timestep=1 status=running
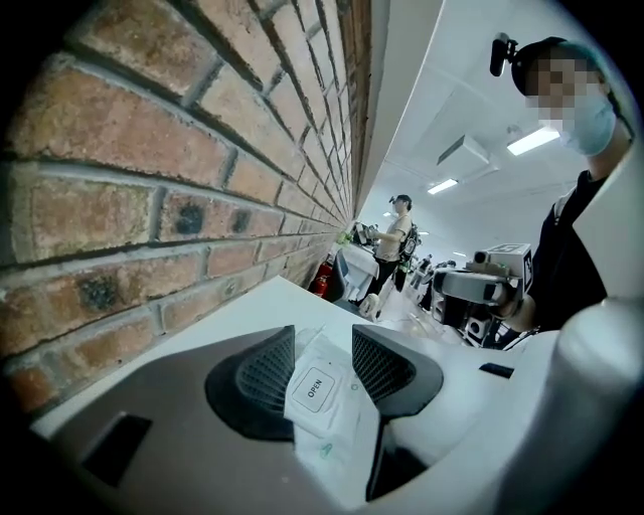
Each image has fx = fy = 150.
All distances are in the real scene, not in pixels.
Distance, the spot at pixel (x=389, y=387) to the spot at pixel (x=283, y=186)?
0.30 meters

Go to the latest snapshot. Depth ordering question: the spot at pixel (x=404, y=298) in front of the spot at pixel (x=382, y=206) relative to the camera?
Yes

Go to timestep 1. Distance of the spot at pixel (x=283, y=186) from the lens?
0.26 meters

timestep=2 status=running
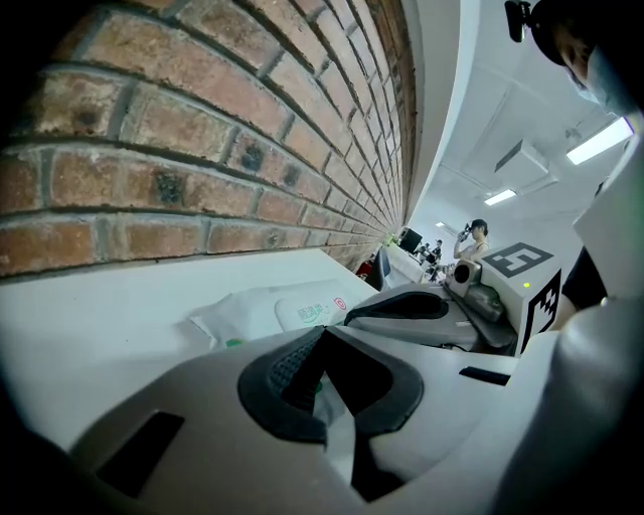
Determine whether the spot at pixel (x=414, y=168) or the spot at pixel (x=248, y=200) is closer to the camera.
The spot at pixel (x=248, y=200)

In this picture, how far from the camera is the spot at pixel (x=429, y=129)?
0.50 meters

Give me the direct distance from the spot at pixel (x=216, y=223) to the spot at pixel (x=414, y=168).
1.38 meters

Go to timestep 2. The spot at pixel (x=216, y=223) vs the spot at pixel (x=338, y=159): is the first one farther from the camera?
No

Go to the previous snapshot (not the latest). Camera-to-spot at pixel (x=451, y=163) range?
1.99 meters

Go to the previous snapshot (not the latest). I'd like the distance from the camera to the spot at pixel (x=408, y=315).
2.81 meters

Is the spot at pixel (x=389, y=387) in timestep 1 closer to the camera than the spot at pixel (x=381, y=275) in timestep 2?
Yes

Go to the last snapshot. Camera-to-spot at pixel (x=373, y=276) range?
0.83 meters

